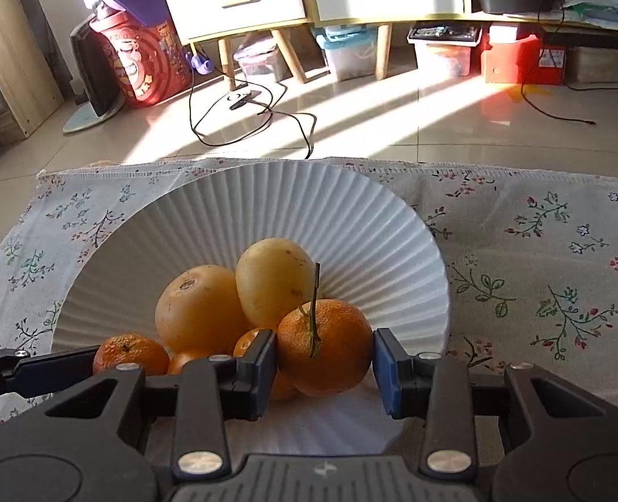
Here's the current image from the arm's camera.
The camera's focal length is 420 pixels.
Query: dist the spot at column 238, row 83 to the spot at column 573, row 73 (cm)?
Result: It's about 97.8 cm.
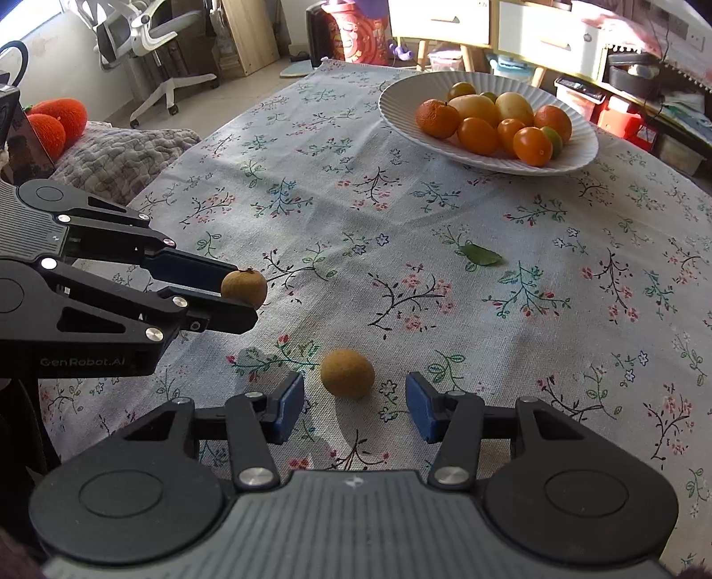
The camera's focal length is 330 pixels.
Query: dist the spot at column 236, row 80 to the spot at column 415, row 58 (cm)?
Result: It's about 99.6 cm.
